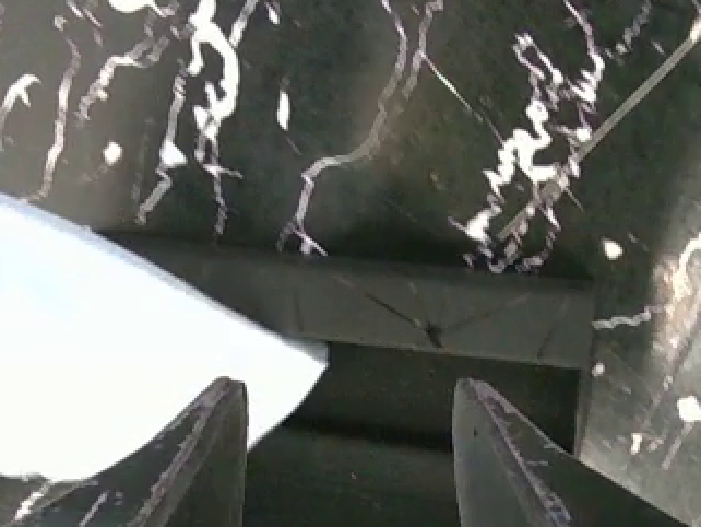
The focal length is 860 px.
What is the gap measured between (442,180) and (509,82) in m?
0.03

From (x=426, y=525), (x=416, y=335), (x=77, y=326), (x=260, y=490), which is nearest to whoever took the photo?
(x=77, y=326)

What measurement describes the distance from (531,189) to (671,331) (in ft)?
0.18

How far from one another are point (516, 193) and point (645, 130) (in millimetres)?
38

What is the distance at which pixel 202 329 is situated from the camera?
0.705 feet

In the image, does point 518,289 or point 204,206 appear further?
point 204,206

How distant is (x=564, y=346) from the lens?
209mm

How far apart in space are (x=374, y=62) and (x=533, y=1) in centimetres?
4.7

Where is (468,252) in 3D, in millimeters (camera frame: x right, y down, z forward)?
(34, -3, 244)

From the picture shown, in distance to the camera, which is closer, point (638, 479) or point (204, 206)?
point (638, 479)

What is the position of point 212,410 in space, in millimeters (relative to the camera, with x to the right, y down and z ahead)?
(-21, 22, 128)

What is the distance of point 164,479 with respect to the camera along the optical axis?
0.10 metres

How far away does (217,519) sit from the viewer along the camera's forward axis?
0.374ft

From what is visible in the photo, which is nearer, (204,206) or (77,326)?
(77,326)

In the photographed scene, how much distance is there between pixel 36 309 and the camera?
18.9cm

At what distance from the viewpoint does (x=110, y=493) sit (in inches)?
3.74

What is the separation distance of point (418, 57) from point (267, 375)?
98 mm

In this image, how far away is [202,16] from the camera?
0.26m

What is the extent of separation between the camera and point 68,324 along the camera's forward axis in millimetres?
195

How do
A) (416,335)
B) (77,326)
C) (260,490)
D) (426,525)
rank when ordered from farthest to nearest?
(260,490) > (426,525) > (416,335) > (77,326)

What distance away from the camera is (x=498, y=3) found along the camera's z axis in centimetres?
23.4

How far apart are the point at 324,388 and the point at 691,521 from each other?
110 millimetres

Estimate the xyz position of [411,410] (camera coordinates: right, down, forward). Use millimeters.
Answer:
(18, 44, 254)
